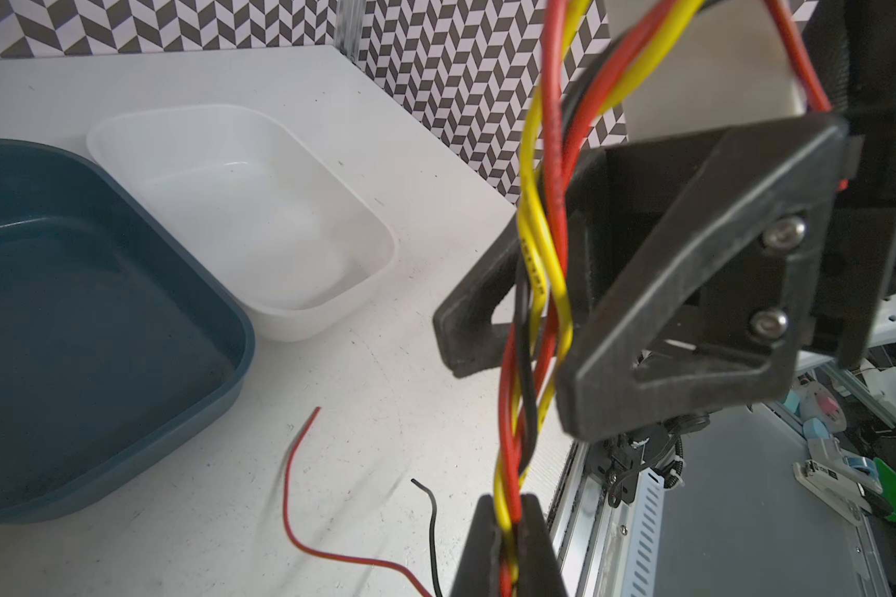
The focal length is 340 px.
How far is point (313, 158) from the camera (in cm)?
43.1
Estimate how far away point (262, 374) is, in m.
0.33
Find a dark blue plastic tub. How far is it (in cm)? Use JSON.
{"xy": [110, 338], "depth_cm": 28.8}
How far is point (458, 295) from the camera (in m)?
0.11
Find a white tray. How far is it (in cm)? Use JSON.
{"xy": [255, 206], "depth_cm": 42.5}
